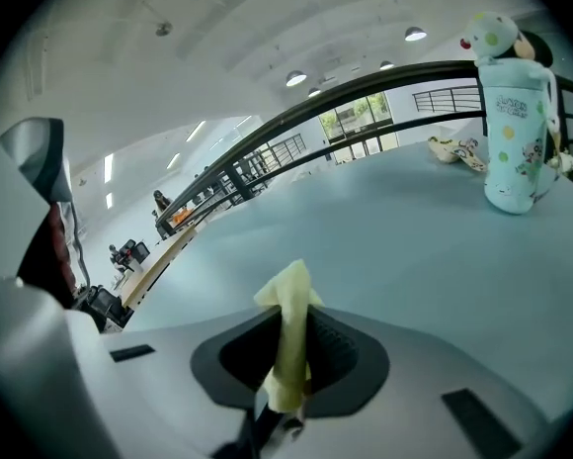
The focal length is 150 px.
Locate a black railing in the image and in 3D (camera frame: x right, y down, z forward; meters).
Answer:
[304,117], at (0.077, -0.490, 0.548)

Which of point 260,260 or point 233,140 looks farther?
point 233,140

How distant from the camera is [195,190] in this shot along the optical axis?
1011 millimetres

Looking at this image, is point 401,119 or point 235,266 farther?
point 401,119

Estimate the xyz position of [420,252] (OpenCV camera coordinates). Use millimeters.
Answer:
(136, 24, 117)

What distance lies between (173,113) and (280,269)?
136.82 inches

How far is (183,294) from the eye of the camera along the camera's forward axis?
0.895ft

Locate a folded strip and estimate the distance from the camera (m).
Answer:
[290, 323], 0.088 m

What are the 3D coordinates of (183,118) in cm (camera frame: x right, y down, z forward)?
(-200.0, -212.8, 209.8)

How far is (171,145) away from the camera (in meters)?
4.001

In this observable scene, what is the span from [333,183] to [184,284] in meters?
0.449

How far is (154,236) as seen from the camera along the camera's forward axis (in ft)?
13.316

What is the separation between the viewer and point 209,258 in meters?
0.349

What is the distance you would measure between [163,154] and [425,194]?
6.666 meters

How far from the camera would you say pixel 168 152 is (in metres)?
4.156

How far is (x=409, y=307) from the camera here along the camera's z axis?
0.294 feet

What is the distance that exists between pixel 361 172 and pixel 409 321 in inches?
13.33

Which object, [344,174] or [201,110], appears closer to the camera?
[344,174]

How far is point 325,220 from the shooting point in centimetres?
24.4
